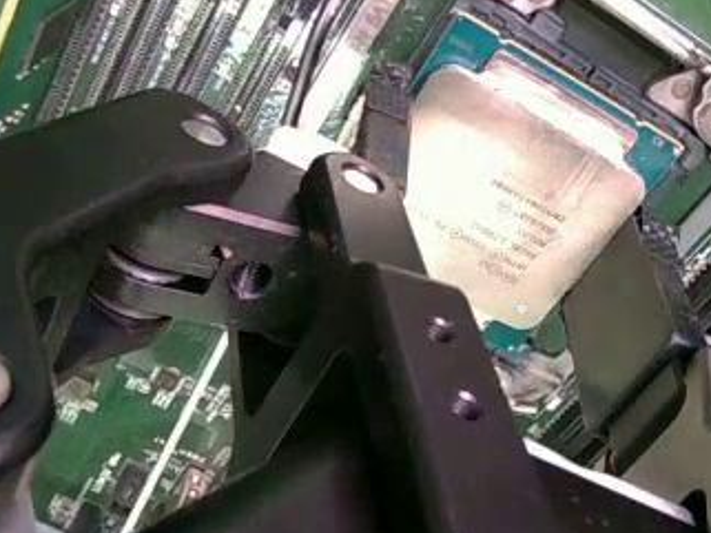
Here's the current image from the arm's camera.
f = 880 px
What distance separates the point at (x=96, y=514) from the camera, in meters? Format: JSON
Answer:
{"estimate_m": 0.22}
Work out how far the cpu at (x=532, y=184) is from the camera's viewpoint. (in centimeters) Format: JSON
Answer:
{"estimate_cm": 15}
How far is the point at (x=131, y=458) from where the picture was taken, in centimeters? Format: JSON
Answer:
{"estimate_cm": 21}
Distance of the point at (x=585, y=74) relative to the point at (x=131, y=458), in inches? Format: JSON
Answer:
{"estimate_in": 5}
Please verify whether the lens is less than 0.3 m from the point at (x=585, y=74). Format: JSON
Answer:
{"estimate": true}
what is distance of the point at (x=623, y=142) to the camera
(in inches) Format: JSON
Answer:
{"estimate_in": 6}
